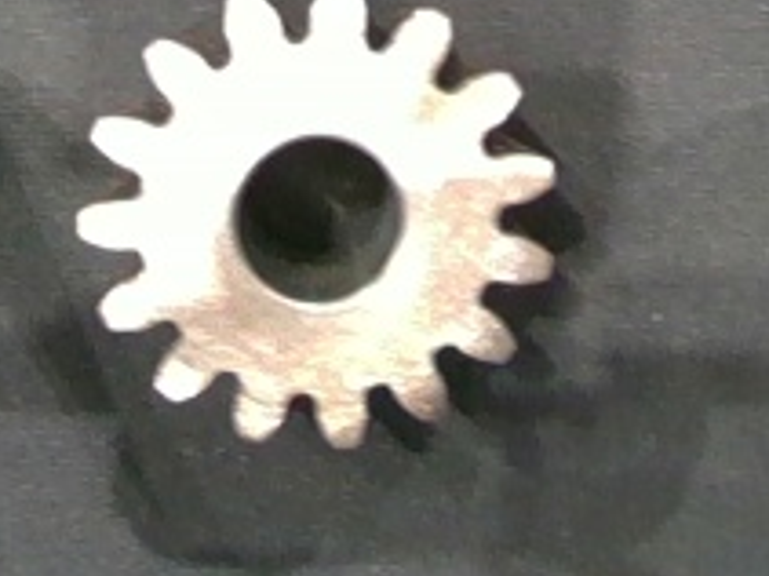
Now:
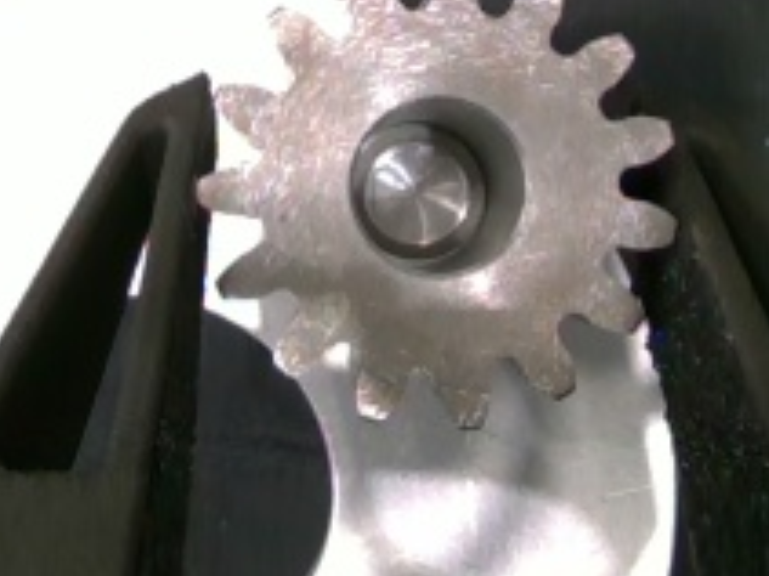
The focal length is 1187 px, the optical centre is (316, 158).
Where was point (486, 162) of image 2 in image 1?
moved
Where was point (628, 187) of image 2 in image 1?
on the gripper
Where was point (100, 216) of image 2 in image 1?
on the gripper
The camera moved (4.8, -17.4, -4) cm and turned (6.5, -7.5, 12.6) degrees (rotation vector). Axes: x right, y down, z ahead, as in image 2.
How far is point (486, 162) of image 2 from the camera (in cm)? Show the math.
Same point in image 1: it moved, so can't triangulate
Depth by eye ≈ 11.1 cm
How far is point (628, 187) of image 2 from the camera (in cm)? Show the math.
Same point in image 1: it moves with the camera, so can't triangulate
Depth by eye ≈ 11.3 cm
